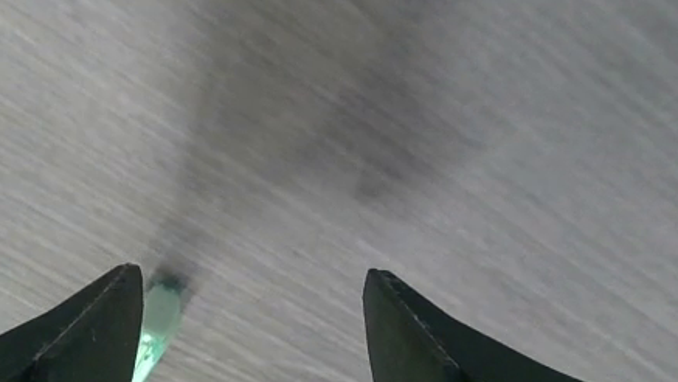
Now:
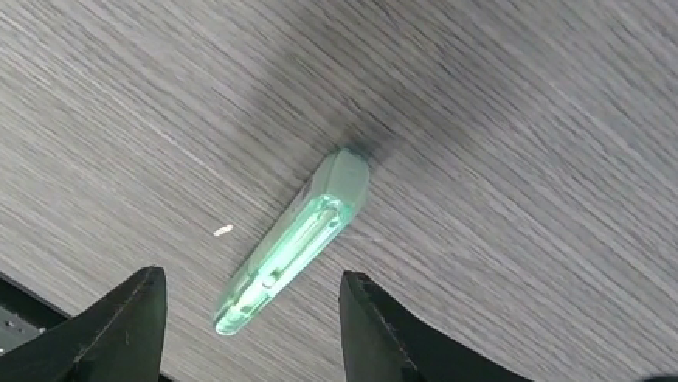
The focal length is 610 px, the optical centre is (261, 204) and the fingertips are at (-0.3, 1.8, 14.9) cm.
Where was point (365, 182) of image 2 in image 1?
[174, 314]
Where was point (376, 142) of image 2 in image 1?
[185, 275]
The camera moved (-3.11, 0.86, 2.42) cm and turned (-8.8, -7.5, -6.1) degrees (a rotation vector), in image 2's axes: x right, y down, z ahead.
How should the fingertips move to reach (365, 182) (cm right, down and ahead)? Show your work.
Match in image 1: (174, 314)
Lens distortion: small
Corrected for the turn = (174, 314) rotated by (8.8, 7.5, 6.1) degrees = (249, 213)
Parallax in x = 249 − 365 = -116 px
Pixels from centre = 249 − 261 = -12 px
Depth = (focal length × move right − pixels from centre × move ahead) ÷ parallax = (610 × (-3.11) − (-12) × 2.42) ÷ (-116) = (-1897.1 − (-29.04)) ÷ (-116) = -1868.06 ÷ (-116) = 16.1 cm
Right of the camera = (x − centre x) × depth ÷ focal length = (365 − 261) × 16.1 ÷ 610 = 2.7 cm
Down from the camera = (y − centre y) × depth ÷ focal length = (182 − 204) × 16.1 ÷ 610 = -0.6 cm
Offset = (right, down, depth) − fingertips = (2.7, -0.6, 16.1) − (-0.3, 1.8, 14.9) = (3.0, -2.4, 1.2) cm
Between the fingers? no
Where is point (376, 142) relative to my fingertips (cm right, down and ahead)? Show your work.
Match in image 1: (185, 275)
Lens distortion: small
Corrected for the turn = (185, 275) rotated by (8.8, 7.5, 6.1) degrees = (263, 177)
Parallax in x = 263 − 376 = -113 px
Pixels from centre = 263 − 261 = 2 px
Depth = (focal length × move right − pixels from centre × move ahead) ÷ parallax = (610 × (-3.11) − 2 × 2.42) ÷ (-113) = (-1897.1 − 4.84) ÷ (-113) = -1901.94 ÷ (-113) = 16.8 cm
Right of the camera = (x − centre x) × depth ÷ focal length = (376 − 261) × 16.8 ÷ 610 = 3.2 cm
Down from the camera = (y − centre y) × depth ÷ focal length = (142 − 204) × 16.8 ÷ 610 = -1.7 cm
Offset = (right, down, depth) − fingertips = (3.2, -1.7, 16.8) − (-0.3, 1.8, 14.9) = (3.5, -3.5, 1.9) cm
Between the fingers? no
